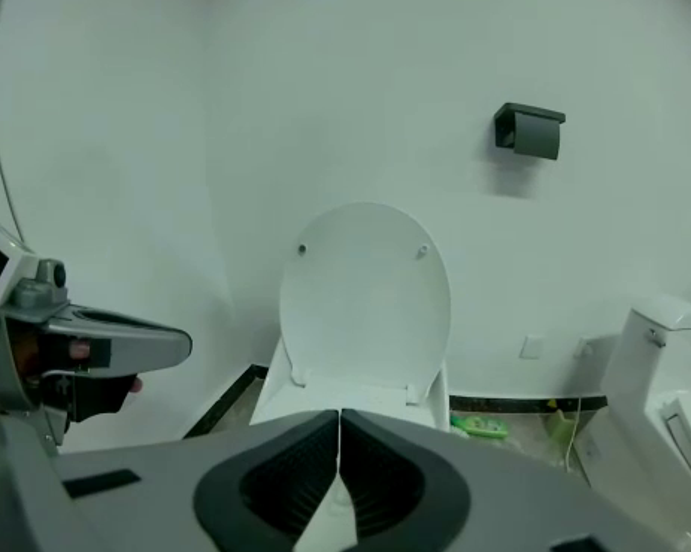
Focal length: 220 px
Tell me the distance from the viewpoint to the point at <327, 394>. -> 44.6 centimetres.
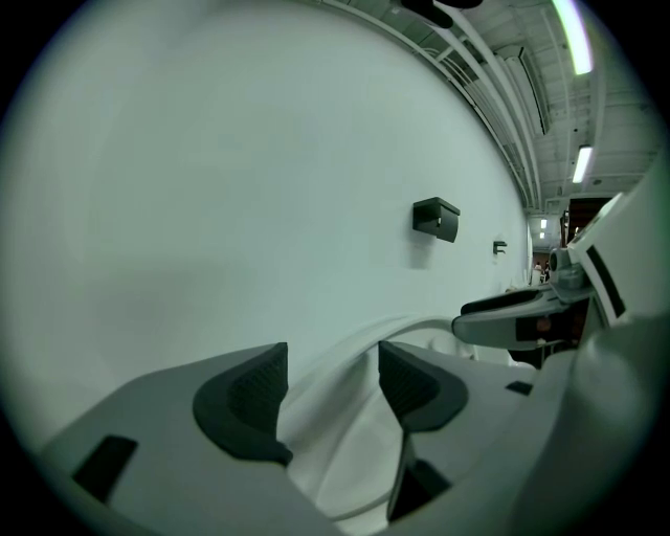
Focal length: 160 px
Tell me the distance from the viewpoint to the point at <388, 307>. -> 51.0 centimetres.
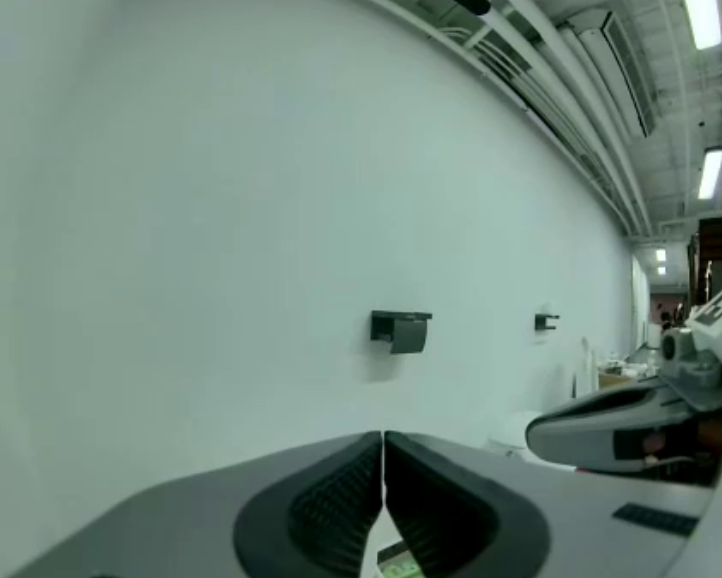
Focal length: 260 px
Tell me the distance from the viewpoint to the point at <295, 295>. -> 72.9 centimetres.
